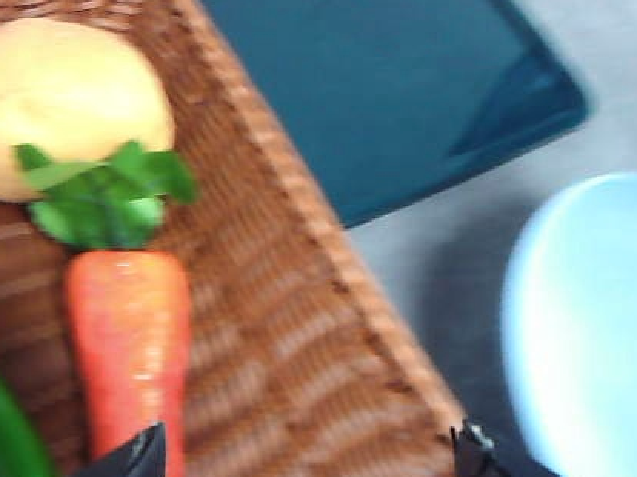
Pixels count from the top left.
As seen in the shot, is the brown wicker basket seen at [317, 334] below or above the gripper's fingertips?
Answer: In the shot, the brown wicker basket seen at [317, 334] is above the gripper's fingertips.
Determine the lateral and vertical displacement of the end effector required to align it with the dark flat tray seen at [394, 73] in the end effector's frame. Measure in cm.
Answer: The alignment correction needed for the dark flat tray seen at [394, 73] in the tool frame is 4.8 cm right and 5.5 cm up.
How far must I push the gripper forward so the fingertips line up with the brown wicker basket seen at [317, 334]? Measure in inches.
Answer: 5.3 in more.
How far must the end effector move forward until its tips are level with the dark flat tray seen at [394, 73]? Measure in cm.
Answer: 31.7 cm forward.
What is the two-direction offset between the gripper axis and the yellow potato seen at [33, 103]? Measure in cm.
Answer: The sideways and vertical offset from the gripper's axis to the yellow potato seen at [33, 103] is 9.5 cm left and 5.2 cm up.
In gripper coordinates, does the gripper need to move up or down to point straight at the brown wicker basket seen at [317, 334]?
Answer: In the gripper frame, pointing straight at the brown wicker basket seen at [317, 334] requires the gripper to move down.
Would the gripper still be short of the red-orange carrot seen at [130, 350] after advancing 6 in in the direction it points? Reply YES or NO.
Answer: NO.
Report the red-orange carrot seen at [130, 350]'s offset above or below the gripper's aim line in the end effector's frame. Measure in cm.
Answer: For the arm to point straight at the red-orange carrot seen at [130, 350], its up/down shift in the gripper frame is 2.7 cm down.
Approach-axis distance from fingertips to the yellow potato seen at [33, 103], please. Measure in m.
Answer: About 0.133 m.
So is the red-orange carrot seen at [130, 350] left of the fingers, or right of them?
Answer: Left, judging by the image.
